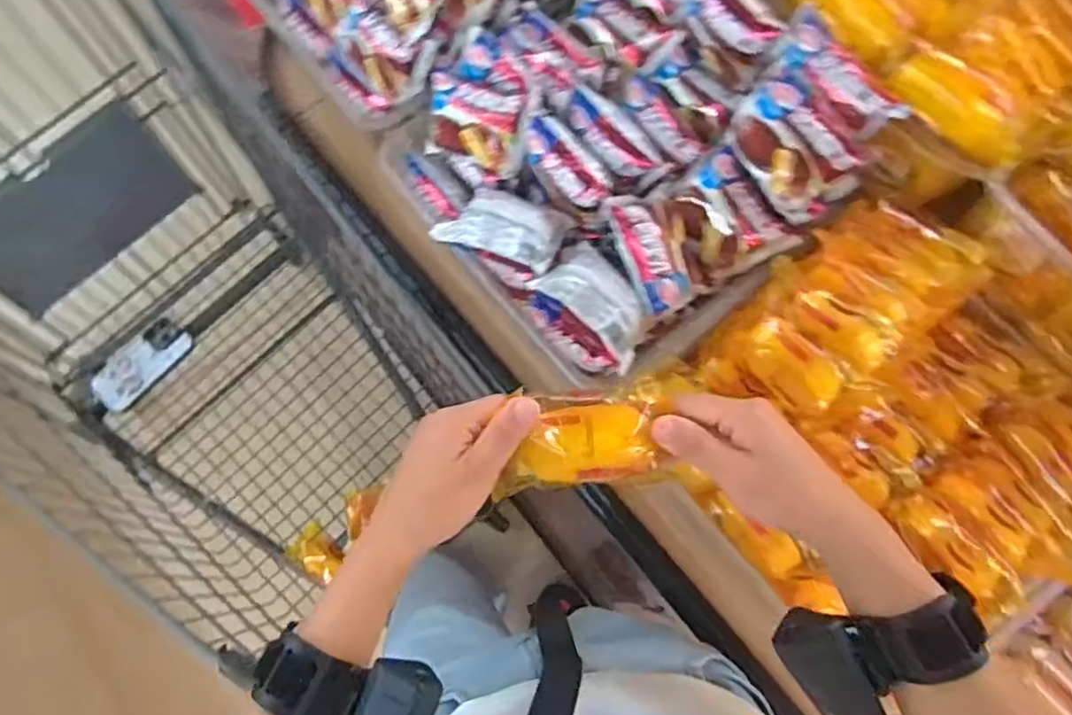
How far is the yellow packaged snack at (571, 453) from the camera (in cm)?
38.1
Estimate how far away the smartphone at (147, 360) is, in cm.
99.1
